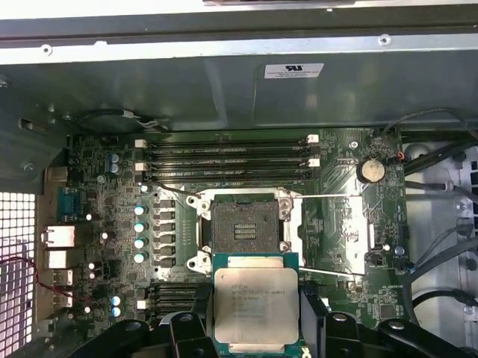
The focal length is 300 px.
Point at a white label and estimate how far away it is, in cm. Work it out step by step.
Location: (294, 70)
Edge pixels: (265, 71), (320, 70)
Span in the image = sqrt((320 - 265)**2 + (71 - 70)**2) = 55 px
Physical span ~ 3.0 cm
Depth = focal length * physical span / span in the image = 300 * 3.0 / 55 = 16.4 cm
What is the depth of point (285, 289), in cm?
15.1
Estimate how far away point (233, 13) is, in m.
0.12
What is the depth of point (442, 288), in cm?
26.6
